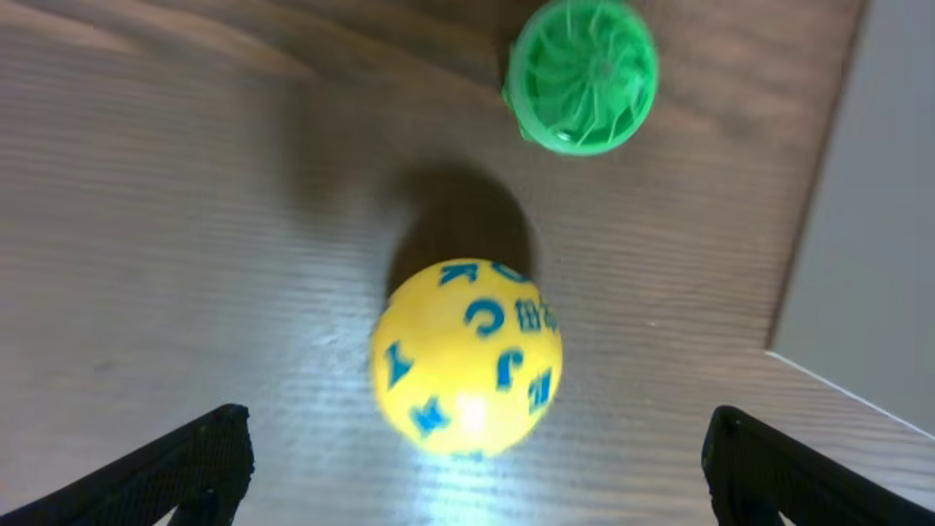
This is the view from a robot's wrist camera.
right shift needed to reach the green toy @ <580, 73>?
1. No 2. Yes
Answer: 2
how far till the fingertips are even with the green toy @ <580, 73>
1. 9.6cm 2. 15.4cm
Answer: 1
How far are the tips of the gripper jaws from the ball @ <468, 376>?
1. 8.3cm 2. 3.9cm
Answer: 2
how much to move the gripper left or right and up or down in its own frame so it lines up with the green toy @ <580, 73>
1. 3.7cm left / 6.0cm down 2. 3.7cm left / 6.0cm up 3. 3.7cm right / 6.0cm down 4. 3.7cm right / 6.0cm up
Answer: 4
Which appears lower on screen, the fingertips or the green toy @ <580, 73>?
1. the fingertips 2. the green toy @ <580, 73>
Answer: 1
